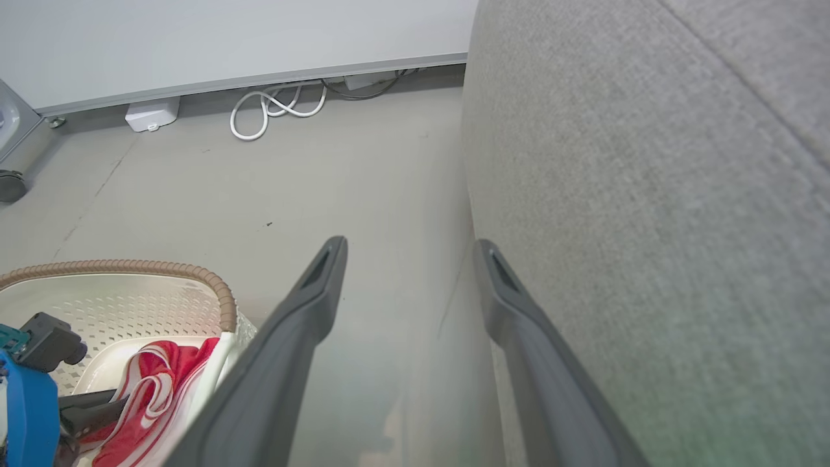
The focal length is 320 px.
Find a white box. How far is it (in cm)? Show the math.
Location: (152, 113)
Edges: (126, 120), (177, 111)
Apparent size = √((177 − 126)² + (120 − 111)²) = 52 px
True size ≈ 9.8 cm
Distance from the camera = focal length × true size ÷ apparent size = 320 × 9.8 ÷ 52 = 60.3 cm
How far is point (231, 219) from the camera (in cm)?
49.1
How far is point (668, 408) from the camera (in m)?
0.079
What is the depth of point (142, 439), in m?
0.242
